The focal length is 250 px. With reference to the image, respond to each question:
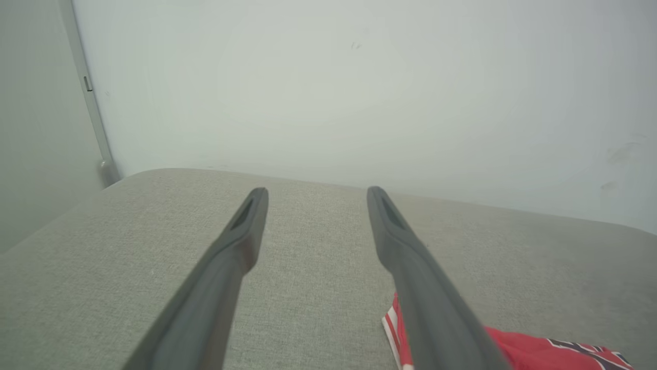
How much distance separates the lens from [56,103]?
0.57 m

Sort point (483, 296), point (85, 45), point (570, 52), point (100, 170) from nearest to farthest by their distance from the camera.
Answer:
point (483, 296) → point (570, 52) → point (85, 45) → point (100, 170)

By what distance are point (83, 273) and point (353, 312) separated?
278 millimetres

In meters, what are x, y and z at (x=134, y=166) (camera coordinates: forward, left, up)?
(0.749, 0.578, 0.027)

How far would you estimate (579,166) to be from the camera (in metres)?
0.62

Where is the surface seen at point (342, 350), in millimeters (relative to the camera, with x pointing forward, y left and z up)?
(208, -13, -147)

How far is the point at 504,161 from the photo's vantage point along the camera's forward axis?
0.64 metres

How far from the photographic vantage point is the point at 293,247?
310 millimetres

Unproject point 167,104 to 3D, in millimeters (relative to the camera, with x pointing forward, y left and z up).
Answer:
(648, 412, 186)

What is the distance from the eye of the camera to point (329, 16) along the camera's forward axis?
1.728 feet

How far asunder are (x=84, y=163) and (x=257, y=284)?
724 mm

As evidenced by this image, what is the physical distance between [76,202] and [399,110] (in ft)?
2.85

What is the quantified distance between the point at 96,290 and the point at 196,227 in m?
0.12

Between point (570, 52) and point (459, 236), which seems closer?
point (459, 236)

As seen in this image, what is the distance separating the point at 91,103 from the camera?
65.2cm

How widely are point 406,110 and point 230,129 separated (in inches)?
17.55

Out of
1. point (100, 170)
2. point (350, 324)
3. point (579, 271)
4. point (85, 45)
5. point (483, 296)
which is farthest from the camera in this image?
point (100, 170)

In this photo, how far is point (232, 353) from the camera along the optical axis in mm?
196

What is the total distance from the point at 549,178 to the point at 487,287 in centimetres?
56.0

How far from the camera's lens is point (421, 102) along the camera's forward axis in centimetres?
58.6

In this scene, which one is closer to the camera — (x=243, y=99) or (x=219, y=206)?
(x=219, y=206)

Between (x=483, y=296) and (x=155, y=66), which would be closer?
(x=483, y=296)

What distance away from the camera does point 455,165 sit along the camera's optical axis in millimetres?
648
